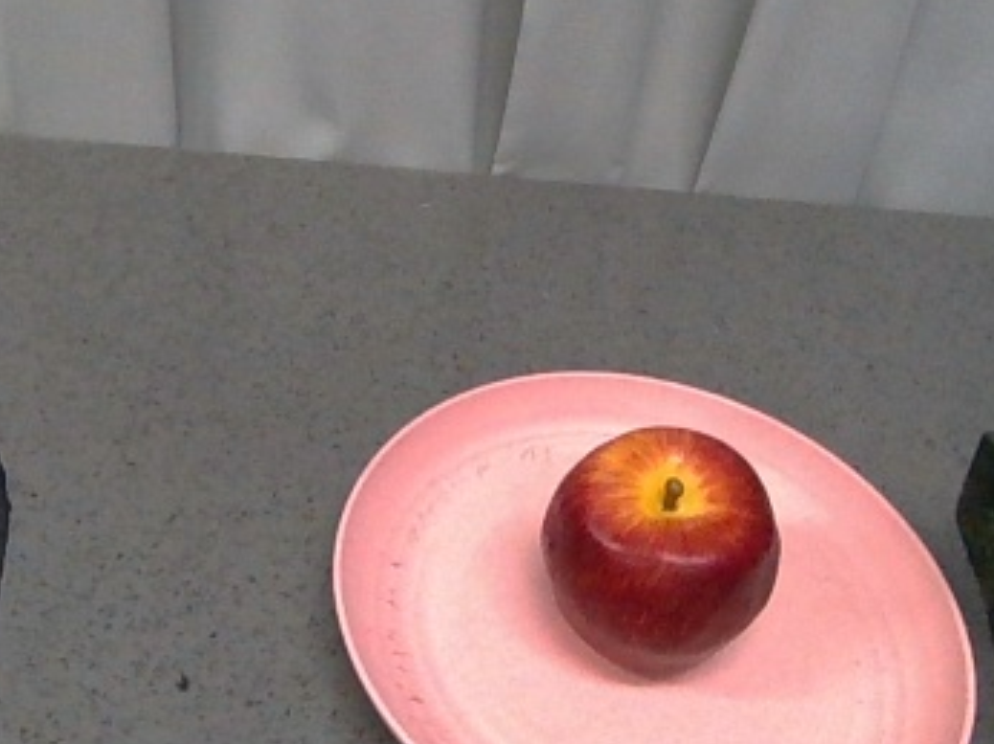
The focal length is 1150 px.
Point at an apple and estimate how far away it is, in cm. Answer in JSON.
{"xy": [659, 529], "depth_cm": 37.6}
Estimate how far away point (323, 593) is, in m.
0.441
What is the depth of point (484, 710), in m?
0.394
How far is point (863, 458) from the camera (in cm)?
52.4
